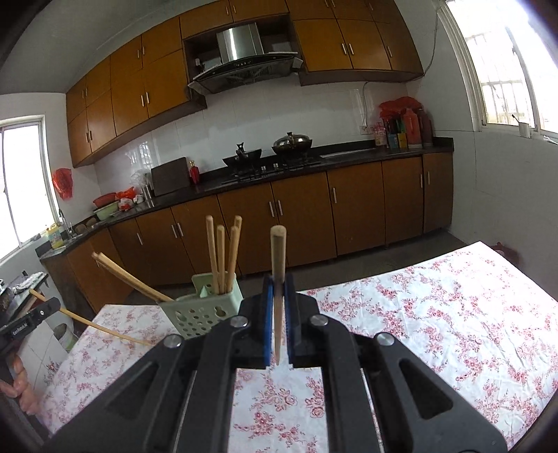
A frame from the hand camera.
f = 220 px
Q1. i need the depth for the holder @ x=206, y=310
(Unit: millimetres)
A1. 286 millimetres

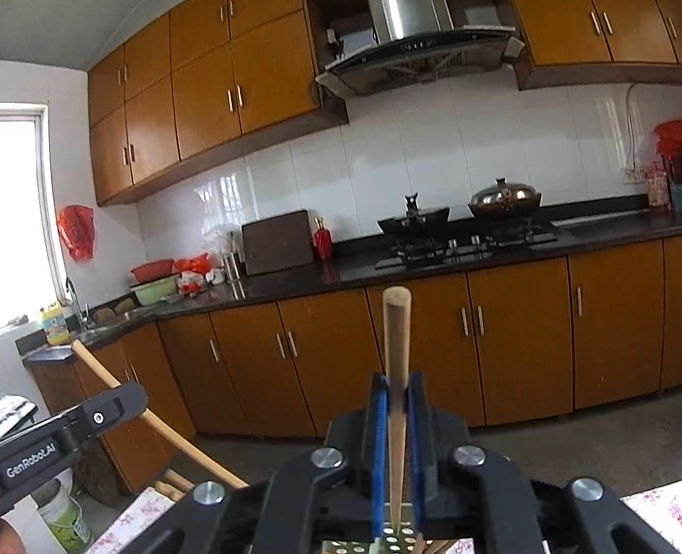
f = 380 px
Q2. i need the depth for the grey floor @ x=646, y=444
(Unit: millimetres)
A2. 946 millimetres

